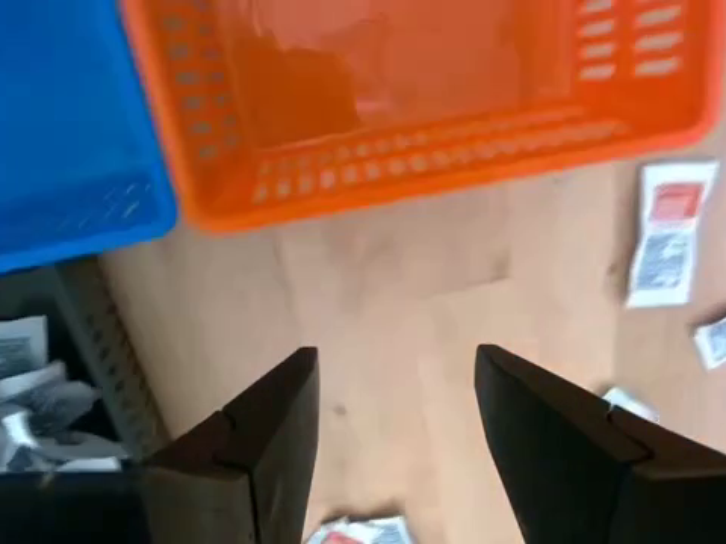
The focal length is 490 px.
[INFO] depth at the spot at (378, 324) (centimeters): 21.5
[INFO] the spot at (643, 339) rearward offset from the spot at (86, 210) (centimeters): 7.8
[INFO] sensor-to-spot at (253, 168) distance (centimeters): 16.9
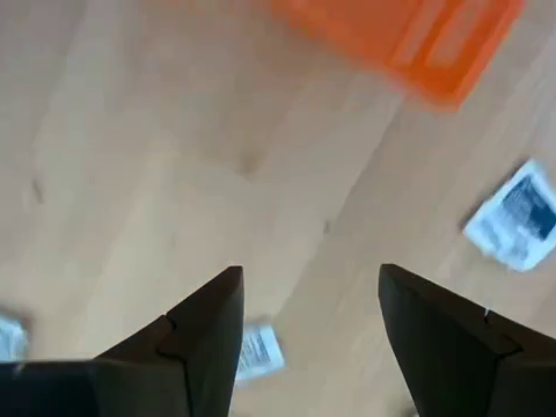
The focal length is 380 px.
[INFO] depth at the spot at (329, 248) (centimeters): 19.3
[INFO] sensor-to-spot at (16, 317) distance (centimeters): 18.5
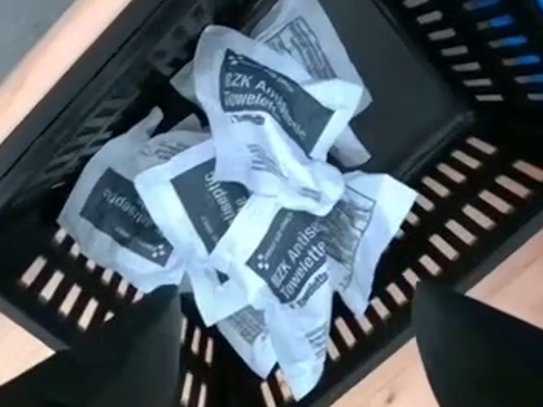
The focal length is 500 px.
[INFO] depth at the spot at (20, 175) (centimeters): 12.0
[INFO] sensor-to-spot at (300, 220) distance (centimeters): 15.2
